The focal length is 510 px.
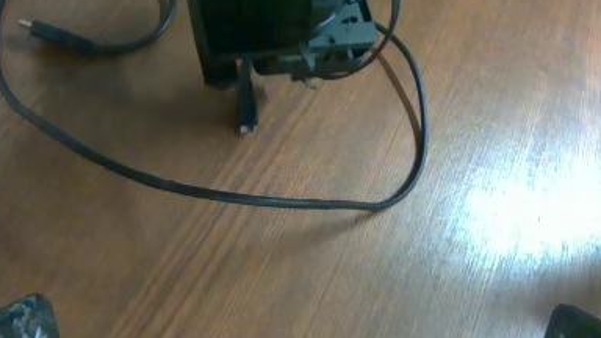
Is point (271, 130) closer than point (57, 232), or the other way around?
point (57, 232)

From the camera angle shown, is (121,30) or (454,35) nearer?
(121,30)

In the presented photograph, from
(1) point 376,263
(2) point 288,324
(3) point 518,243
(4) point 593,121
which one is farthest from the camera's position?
(4) point 593,121

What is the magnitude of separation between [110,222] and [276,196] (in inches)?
4.46

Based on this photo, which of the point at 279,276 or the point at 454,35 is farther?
the point at 454,35

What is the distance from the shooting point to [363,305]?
1.130 feet

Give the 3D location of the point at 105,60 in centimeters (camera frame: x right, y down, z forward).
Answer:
(-15.2, -8.5, 39.7)

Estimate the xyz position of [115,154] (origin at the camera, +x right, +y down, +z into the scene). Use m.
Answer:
(-0.131, -0.011, 0.363)

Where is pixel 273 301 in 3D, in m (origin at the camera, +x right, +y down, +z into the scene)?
(-0.018, 0.086, 0.336)

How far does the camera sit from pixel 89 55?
39.7 cm

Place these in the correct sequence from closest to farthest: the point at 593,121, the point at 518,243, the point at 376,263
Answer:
the point at 376,263 < the point at 518,243 < the point at 593,121

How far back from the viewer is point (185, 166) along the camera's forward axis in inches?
14.48

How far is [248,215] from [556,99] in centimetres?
30.9

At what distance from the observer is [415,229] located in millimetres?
378

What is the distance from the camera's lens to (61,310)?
31.2cm

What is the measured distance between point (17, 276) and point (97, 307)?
5.3cm

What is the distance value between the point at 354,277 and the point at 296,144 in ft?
0.36

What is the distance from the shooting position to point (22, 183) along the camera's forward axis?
1.123 ft

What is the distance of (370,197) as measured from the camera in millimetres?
383

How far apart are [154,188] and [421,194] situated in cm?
19.8

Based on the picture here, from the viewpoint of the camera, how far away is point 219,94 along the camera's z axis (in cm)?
40.1

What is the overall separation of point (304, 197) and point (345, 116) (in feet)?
0.27

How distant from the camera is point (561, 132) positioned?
0.45 m
